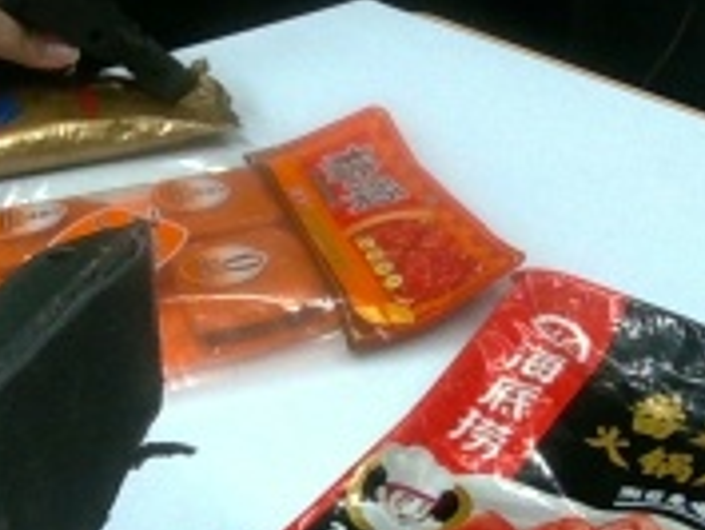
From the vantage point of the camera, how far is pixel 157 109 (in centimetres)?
52.8

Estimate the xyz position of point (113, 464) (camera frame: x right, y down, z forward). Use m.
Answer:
(-0.023, 0.019, 0.088)

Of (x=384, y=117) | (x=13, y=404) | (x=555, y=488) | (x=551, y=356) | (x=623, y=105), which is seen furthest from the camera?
(x=623, y=105)

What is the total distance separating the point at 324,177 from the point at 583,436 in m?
0.233

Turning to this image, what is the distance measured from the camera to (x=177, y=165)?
20.14 inches

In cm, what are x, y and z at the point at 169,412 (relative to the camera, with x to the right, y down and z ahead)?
(-7.0, 5.7, 34.3)

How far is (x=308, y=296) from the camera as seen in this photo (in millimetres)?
374

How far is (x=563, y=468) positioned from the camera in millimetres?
287

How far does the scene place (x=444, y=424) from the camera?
0.298 meters

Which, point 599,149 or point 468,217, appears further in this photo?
point 599,149

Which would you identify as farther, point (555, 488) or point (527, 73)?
point (527, 73)

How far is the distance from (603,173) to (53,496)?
457 mm

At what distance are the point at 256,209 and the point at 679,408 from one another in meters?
0.221

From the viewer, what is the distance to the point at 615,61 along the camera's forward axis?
1678mm

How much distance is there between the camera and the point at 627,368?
33.0cm

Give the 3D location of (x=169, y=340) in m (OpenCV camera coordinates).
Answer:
(-0.074, 0.030, 0.359)

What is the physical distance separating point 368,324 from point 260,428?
0.210 ft

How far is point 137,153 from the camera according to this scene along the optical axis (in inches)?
20.63

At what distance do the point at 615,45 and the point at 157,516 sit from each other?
5.134ft

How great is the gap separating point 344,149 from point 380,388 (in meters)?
0.191

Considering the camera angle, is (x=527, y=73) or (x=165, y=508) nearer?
(x=165, y=508)

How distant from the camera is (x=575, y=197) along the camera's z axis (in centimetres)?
47.2

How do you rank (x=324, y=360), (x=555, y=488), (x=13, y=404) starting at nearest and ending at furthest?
(x=13, y=404), (x=555, y=488), (x=324, y=360)
